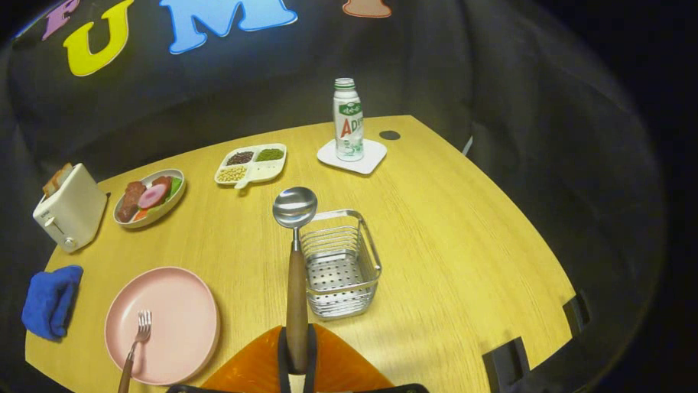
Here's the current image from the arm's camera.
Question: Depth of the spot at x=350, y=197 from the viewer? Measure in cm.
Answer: About 38.4 cm.

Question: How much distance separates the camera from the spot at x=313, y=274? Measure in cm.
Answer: About 28.2 cm.

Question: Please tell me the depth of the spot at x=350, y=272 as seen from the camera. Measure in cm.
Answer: About 28.6 cm.

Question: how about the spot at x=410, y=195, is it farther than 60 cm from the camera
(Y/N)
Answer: N.

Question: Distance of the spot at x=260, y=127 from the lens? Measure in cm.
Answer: About 68.6 cm.

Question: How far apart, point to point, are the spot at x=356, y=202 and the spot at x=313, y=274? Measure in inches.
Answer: About 5.6 in.

